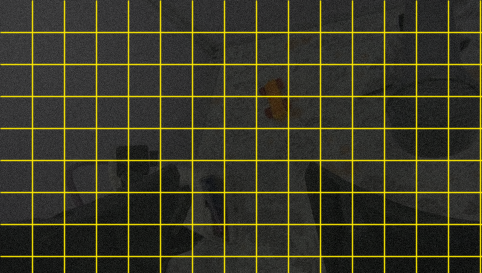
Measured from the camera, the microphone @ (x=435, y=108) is 133 mm away.
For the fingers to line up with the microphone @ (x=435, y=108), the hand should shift 106 mm right.
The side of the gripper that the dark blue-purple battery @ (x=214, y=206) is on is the left.
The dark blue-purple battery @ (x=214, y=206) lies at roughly 179 mm from the camera.
